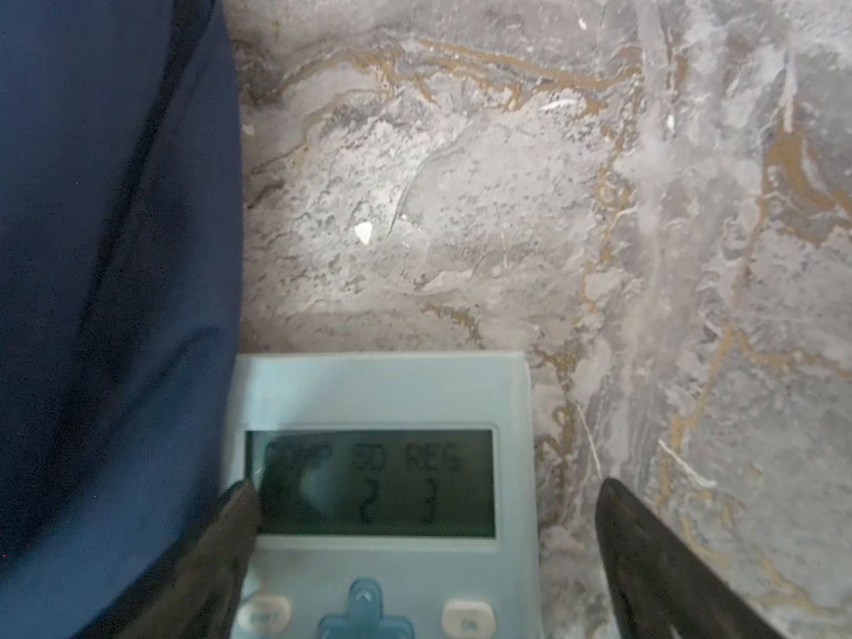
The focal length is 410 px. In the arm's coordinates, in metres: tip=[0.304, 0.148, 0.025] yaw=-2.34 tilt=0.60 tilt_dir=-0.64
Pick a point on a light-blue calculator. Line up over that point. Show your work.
Light-blue calculator: at (336, 583)
Going straight down, the gripper lands at: (424, 477)
Gap right in the picture ≈ -0.017 m
Gap up in the picture ≈ -0.014 m
Picture right, in the arm's axes = (cos(yaw), sin(yaw)) = (cos(-2.34), sin(-2.34)) = (-0.696, -0.718)
Picture up, in the arm's axes = (-sin(yaw), cos(yaw)) = (0.718, -0.696)
Move = gap right × picture right + gap up × picture up = -0.017 × (-0.696, -0.718) + (-0.014) × (0.718, -0.696) = (0.002, 0.022) m
New position = tip + move = (0.304, 0.148) + (0.002, 0.022) = (0.306, 0.170) m
Length of the move = √(0.002² + 0.022²) = 0.022 m
Lined up already (within 0.02 m)? 0.022 ≥ 0.02, so no
